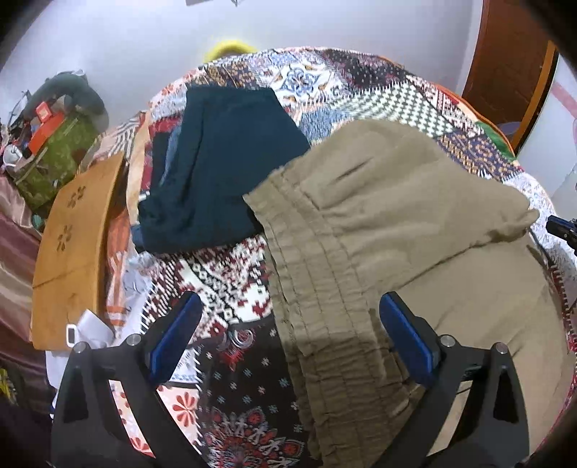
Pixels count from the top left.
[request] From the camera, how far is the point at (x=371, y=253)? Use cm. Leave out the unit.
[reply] 14.7
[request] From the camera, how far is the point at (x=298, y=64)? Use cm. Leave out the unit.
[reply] 47.7
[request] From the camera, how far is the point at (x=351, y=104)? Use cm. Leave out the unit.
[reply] 40.5
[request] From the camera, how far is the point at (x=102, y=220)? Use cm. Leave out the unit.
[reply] 34.1
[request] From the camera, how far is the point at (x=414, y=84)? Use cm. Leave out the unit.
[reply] 40.9
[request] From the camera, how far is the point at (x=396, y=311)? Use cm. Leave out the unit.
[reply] 8.9
